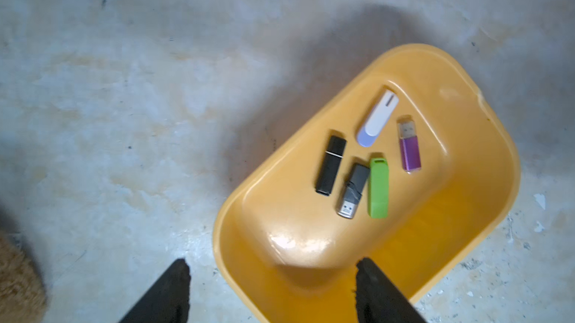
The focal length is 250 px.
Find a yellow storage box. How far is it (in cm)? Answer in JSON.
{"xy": [481, 199], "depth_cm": 21.5}
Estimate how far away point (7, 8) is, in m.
0.238
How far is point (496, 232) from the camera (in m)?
0.275
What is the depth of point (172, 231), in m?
0.257
